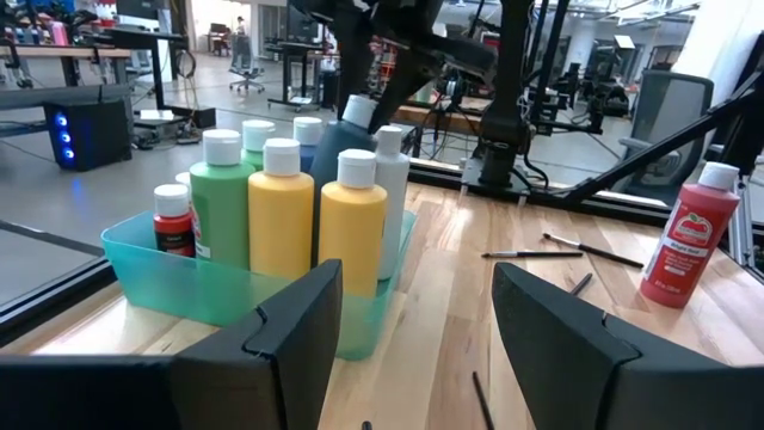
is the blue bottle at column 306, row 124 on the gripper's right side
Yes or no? No.
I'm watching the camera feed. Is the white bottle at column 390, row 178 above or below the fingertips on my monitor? Above.
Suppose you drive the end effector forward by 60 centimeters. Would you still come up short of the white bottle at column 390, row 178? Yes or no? No.
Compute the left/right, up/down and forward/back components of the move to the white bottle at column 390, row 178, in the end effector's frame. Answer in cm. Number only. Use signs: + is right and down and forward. -0.6, 3.8, 27.4
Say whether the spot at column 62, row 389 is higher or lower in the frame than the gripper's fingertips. Lower.
